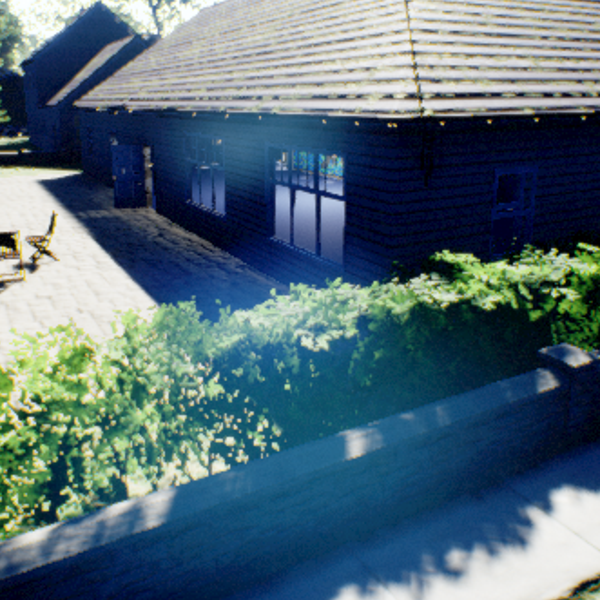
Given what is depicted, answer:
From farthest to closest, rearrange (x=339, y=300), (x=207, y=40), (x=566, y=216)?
(x=207, y=40) > (x=566, y=216) > (x=339, y=300)

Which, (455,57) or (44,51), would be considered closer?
(455,57)

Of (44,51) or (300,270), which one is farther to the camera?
(44,51)

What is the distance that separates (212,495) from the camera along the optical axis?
462cm

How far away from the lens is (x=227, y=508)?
4.68 metres

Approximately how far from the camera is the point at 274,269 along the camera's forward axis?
12.2m

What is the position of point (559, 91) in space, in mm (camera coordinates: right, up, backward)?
(4489, 3674, -9954)

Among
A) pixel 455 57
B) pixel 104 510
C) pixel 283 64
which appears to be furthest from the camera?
pixel 283 64

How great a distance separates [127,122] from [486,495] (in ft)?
61.7

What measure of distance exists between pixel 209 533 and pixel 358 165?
614 cm

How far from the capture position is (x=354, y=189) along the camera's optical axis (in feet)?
30.6

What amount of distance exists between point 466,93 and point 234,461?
6.58 m

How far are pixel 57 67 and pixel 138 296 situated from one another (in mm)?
38746

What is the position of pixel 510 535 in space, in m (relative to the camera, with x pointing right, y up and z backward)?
(1.76, -1.93, -5.39)

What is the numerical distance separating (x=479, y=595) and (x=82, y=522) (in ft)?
9.74

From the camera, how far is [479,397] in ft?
19.8

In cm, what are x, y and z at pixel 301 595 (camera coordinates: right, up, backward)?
(-1, -215, -473)

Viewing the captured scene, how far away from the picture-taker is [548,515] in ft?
18.5

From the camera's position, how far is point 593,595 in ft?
15.8

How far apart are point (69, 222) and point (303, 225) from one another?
24.0 ft

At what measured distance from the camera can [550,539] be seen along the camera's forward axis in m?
5.37

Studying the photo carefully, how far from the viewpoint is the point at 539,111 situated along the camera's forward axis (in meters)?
9.28

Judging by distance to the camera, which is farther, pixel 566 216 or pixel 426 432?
pixel 566 216
